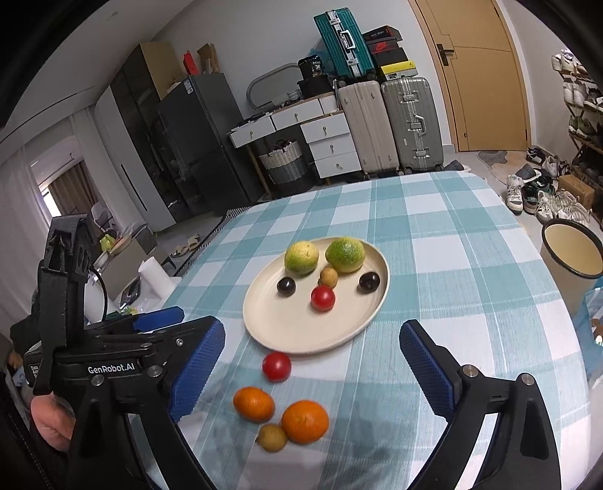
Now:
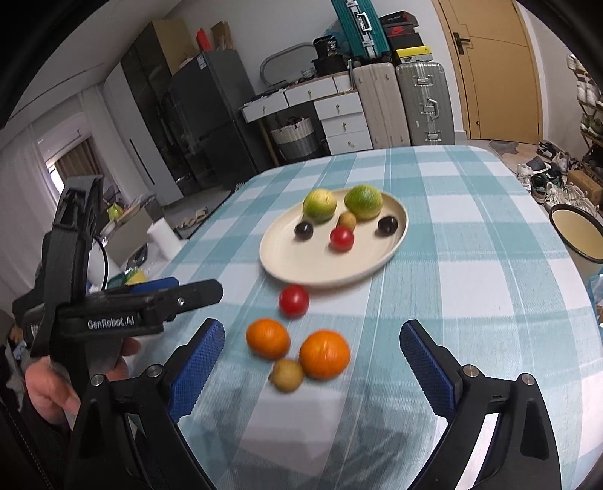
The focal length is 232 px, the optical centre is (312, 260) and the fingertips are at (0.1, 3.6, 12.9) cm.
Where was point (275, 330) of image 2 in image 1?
[259, 398]
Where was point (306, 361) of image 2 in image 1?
[287, 428]
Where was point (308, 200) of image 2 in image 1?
[289, 254]
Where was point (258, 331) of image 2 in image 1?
[244, 399]
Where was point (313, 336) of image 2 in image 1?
[294, 405]
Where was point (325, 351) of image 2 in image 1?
[304, 422]
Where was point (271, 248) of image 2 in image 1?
[254, 306]
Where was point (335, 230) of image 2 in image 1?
[316, 289]
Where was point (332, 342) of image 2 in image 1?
[311, 413]
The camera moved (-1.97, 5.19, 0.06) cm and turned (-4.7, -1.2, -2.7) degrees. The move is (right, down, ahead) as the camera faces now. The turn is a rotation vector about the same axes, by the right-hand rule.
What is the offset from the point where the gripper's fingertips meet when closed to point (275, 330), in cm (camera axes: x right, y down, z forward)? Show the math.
Match in image 1: (259, 398)
Lens distortion: too large to triangulate
Depth by eye ~ 19.9 cm
Right of the camera ~ -3.3 cm
Down from the camera ~ 6.2 cm
From the fingertips = (right, down, depth) - fingertips = (-3.3, 6.2, 19.9) - (0.1, 3.6, 12.9) = (-3.4, 2.6, 7.0) cm
Between the fingers? no
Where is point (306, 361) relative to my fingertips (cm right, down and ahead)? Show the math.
Match in image 1: (287, 428)
Lens distortion: too large to triangulate
Depth by eye ~ 17.6 cm
Right of the camera ~ -0.5 cm
Down from the camera ~ 8.1 cm
From the fingertips = (right, down, depth) - fingertips = (-0.5, 8.1, 17.6) - (0.1, 3.6, 12.9) = (-0.6, 4.5, 4.7) cm
Between the fingers? no
